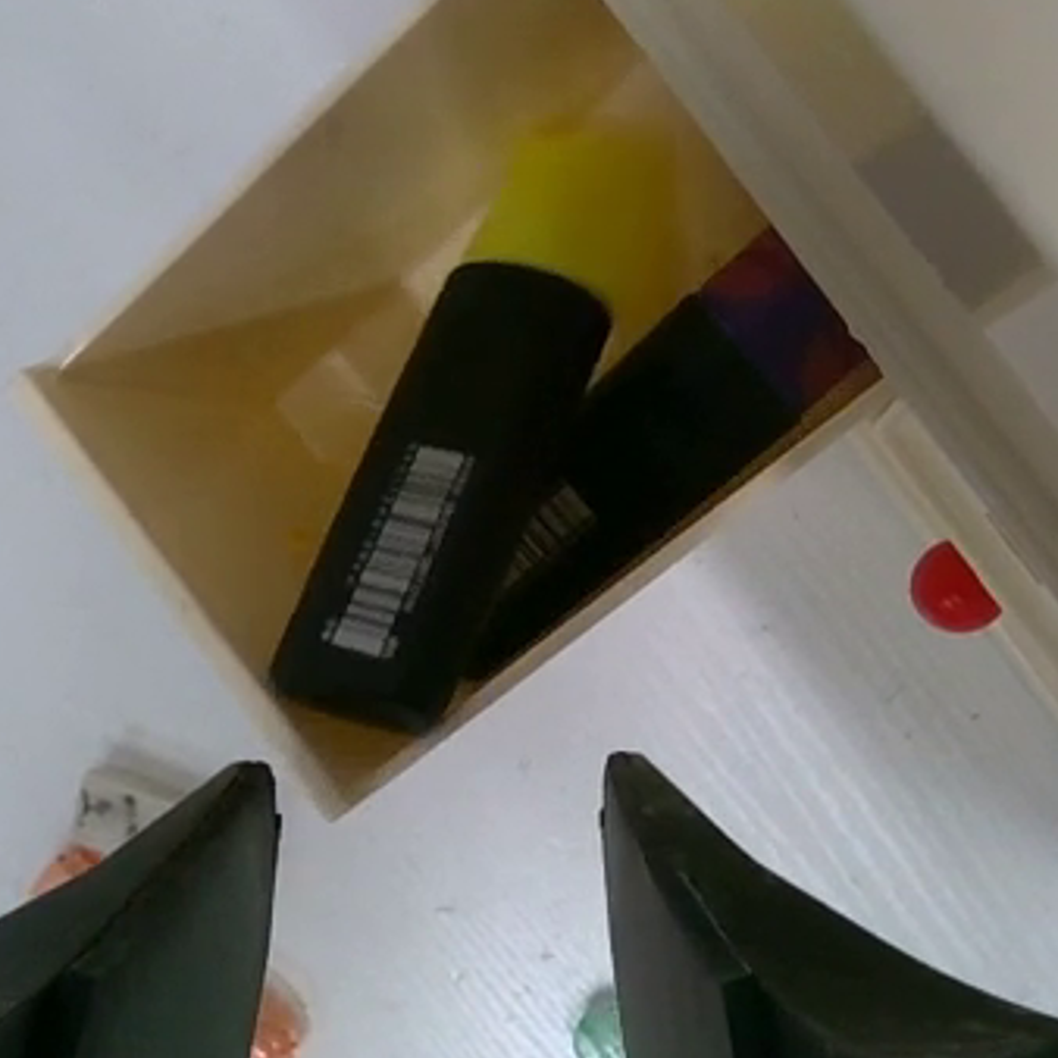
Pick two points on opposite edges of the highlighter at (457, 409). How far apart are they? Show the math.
True span ≈ 2.5 cm
Opposite edges: (401, 379), (556, 461)
Apparent span = √((556 - 401)² + (461 - 379)²) = 175 px
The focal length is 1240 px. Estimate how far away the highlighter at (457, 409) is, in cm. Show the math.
Distance from the camera = focal length × true span / apparent span = 1240 × 2.5 / 175 = 17.7 cm
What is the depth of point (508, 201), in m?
0.19
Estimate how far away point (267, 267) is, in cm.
18.0
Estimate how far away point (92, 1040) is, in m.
0.08
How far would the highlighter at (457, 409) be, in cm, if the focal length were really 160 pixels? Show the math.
Distance from the camera = focal length × true span / apparent span = 160 × 2.5 / 175 = 2.3 cm
